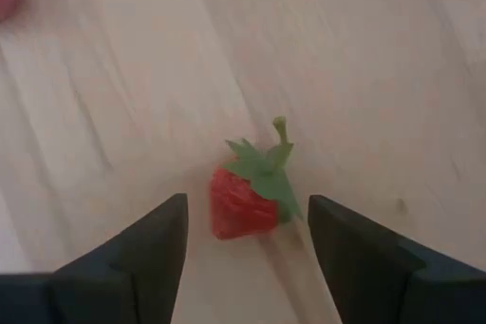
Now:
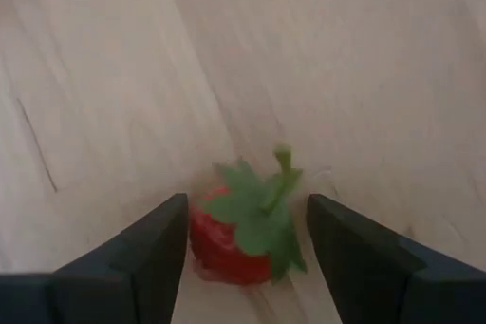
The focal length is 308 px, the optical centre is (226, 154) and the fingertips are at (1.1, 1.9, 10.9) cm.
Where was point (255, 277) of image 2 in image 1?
[265, 227]
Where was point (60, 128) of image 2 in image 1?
[112, 118]
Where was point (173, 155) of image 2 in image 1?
[205, 140]
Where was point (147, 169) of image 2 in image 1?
[184, 151]
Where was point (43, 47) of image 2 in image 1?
[99, 51]
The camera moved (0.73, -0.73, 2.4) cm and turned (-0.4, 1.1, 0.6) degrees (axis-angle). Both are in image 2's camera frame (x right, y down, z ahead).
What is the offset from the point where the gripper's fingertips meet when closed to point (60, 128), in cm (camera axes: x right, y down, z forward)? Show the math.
Same point in image 1: (112, 118)
Lens distortion: small
Corrected for the turn = (112, 118) rotated by (0.4, -1.1, -0.6) degrees = (105, 117)
Shift in x = 105 - 60 = 45 px
Pixels from centre = 105 - 226 = -121 px
Depth = (focal length * move right - pixels from centre * move ahead) / shift = (308 * 0.73 - (-121) * 2.4) / 45 = (224.84 - (-290.4)) / 45 = 515.24 / 45 = 11.4 cm
Right of the camera = (x - centre x) * depth / focal length = (60 - 226) * 11.4 / 308 = -6.1 cm
Down from the camera = (y - centre y) * depth / focal length = (128 - 154) * 11.4 / 308 = -1.0 cm
From the fingertips = (right, down, depth) - fingertips = (-6.1, -1.0, 11.4) - (1.1, 1.9, 10.9) = (-7.2, -2.9, 0.5) cm
Between the fingers? no
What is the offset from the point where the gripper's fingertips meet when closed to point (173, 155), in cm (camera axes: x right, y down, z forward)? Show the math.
Same point in image 1: (205, 140)
Lens distortion: small
Corrected for the turn = (205, 140) rotated by (0.4, -1.1, -0.6) degrees = (199, 138)
Shift in x = 199 - 173 = 26 px
Pixels from centre = 199 - 226 = -27 px
Depth = (focal length * move right - pixels from centre * move ahead) / shift = (308 * 0.73 - (-27) * 2.4) / 26 = (224.84 - (-64.8)) / 26 = 289.64 / 26 = 11.1 cm
Right of the camera = (x - centre x) * depth / focal length = (173 - 226) * 11.1 / 308 = -1.9 cm
Down from the camera = (y - centre y) * depth / focal length = (155 - 154) * 11.1 / 308 = 0.0 cm
From the fingertips = (right, down, depth) - fingertips = (-1.9, 0.0, 11.1) - (1.1, 1.9, 10.9) = (-3.0, -1.9, 0.2) cm
Between the fingers? maybe
